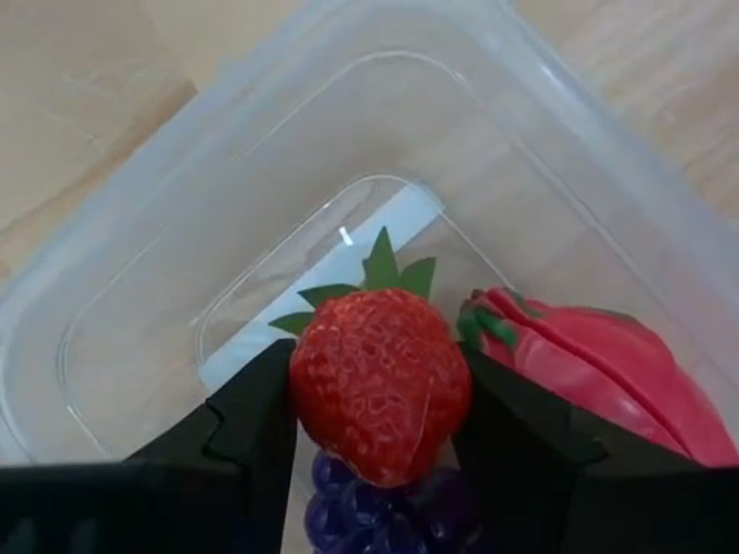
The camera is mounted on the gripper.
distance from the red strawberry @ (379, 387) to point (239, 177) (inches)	3.3
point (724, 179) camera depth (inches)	5.5
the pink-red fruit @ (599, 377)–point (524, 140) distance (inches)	2.7
